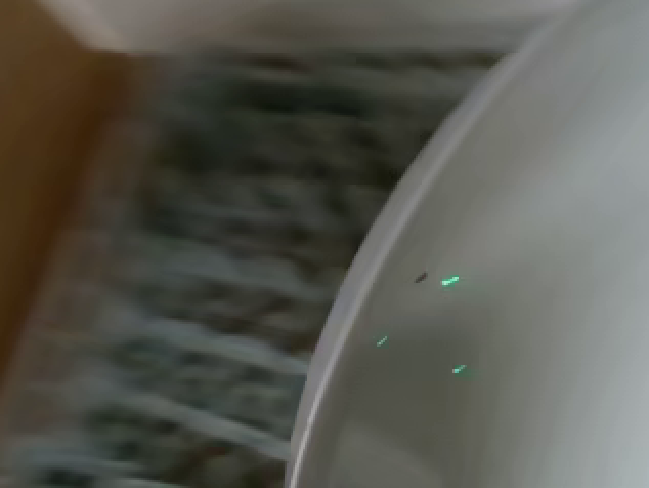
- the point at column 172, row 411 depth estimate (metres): 0.50
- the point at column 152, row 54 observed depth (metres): 0.68
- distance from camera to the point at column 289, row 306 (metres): 0.49
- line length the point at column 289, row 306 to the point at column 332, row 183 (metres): 0.10
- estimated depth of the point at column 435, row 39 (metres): 0.46
